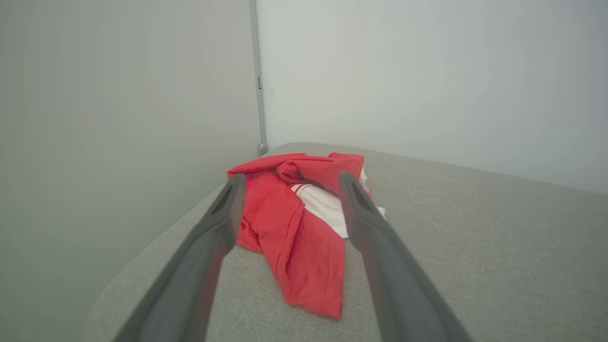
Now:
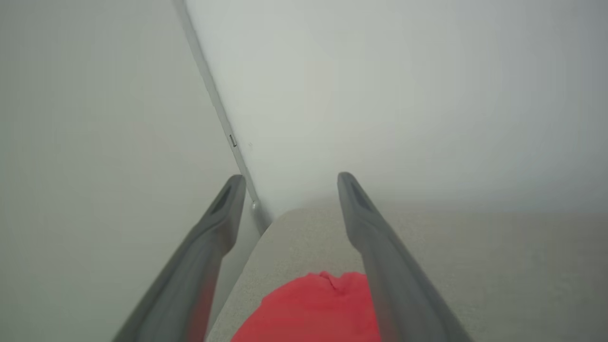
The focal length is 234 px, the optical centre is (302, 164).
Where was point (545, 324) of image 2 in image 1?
[467, 200]
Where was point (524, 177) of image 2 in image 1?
[486, 147]
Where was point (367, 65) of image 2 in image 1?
[378, 33]
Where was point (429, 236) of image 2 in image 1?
[398, 159]
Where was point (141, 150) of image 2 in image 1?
[193, 53]
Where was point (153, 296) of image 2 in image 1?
on the gripper
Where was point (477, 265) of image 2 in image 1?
[429, 173]
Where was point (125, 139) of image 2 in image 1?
[185, 39]
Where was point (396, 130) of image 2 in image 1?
[391, 92]
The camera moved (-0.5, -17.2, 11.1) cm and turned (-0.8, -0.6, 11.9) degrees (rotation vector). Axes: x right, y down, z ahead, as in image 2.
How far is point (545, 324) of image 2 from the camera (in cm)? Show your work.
Match in image 1: (467, 200)
Lens distortion: too large to triangulate
Depth ≈ 22.7 cm
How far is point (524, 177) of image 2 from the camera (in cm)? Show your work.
Match in image 1: (486, 147)
Lens distortion: too large to triangulate
Depth ≈ 45.8 cm
